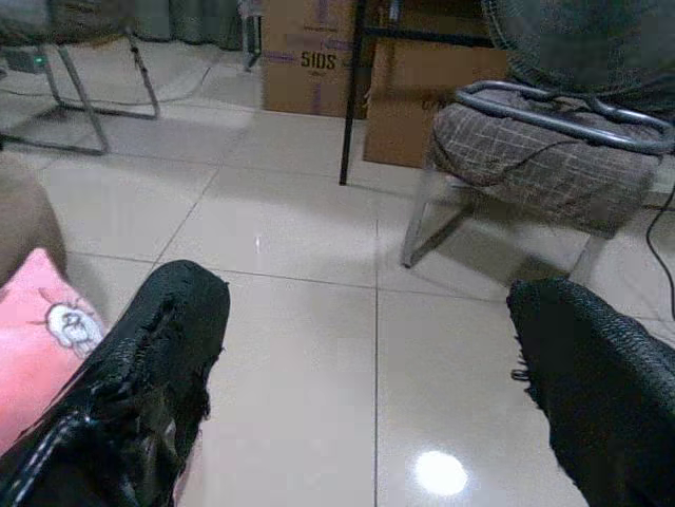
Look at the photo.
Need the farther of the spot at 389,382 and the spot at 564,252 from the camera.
spot at 564,252
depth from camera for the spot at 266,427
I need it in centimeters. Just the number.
71.1
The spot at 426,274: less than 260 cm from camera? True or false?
True
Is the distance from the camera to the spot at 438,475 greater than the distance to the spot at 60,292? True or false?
True
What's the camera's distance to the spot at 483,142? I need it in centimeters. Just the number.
76.7
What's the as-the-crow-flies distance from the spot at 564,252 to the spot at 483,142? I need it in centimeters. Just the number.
55.6
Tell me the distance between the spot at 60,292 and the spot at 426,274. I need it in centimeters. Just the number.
76.5
